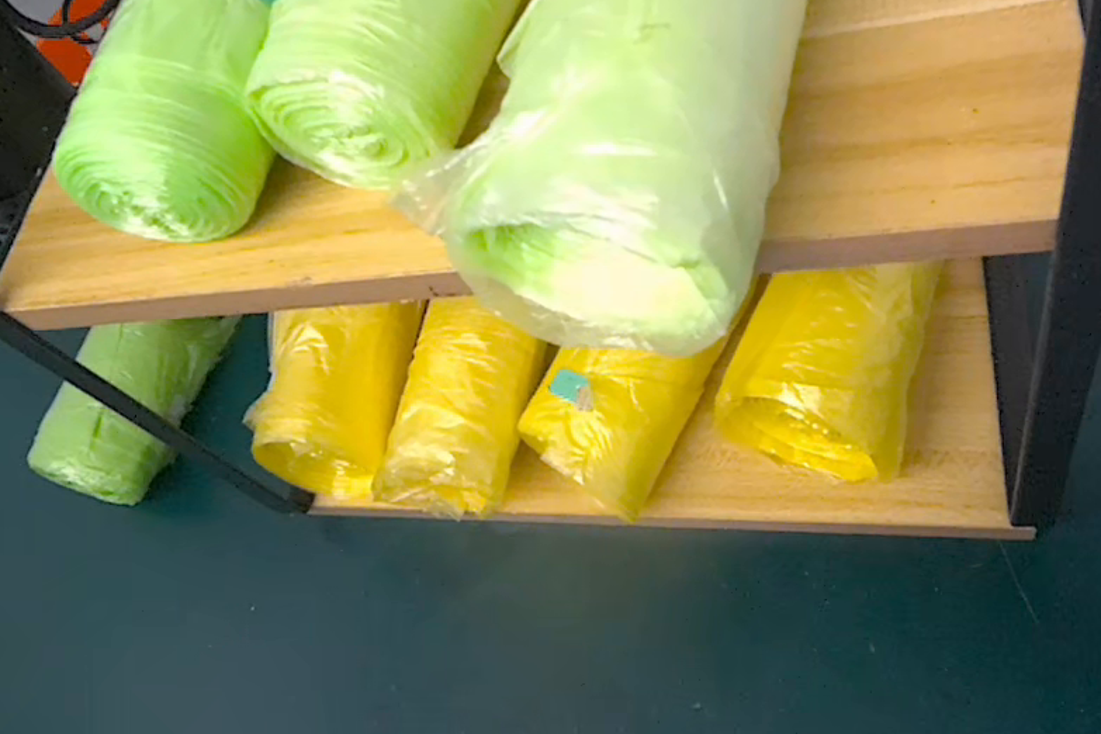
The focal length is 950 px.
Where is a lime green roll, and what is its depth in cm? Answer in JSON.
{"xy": [598, 204], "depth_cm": 16.6}
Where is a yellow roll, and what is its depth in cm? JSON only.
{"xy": [475, 357], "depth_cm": 36.2}
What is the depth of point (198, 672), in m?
0.395
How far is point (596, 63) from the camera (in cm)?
17.8
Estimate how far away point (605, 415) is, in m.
0.339
